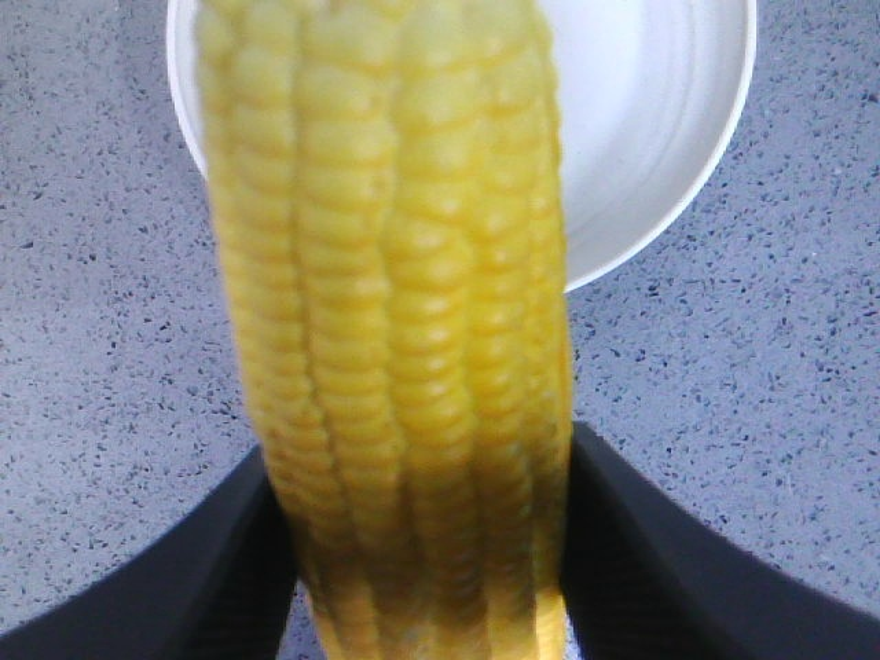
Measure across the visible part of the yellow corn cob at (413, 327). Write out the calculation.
Real span ≈ 4.3 cm
Endpoints: (236, 336), (565, 320)
Span in the image = √((565 - 236)² + (336 - 320)²) = 329 px
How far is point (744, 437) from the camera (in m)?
0.236
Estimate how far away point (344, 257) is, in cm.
7.4
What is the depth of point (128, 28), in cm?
26.9
